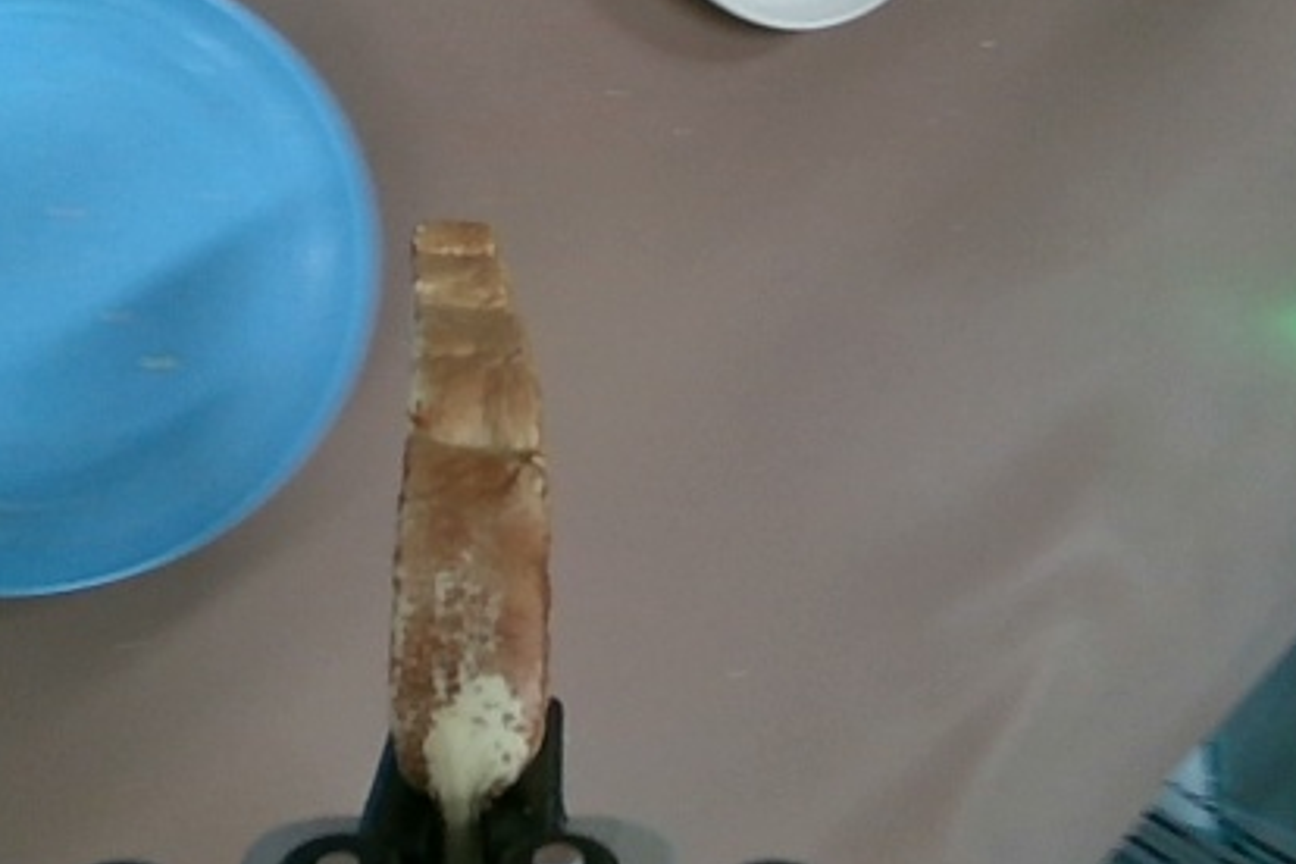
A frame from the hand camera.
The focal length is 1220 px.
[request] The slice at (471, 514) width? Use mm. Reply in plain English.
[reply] A grasp on the slice at (471, 514) requires a jaw opening of about 17mm.
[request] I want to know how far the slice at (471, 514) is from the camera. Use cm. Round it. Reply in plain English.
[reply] The slice at (471, 514) appears at a camera distance of 14cm.
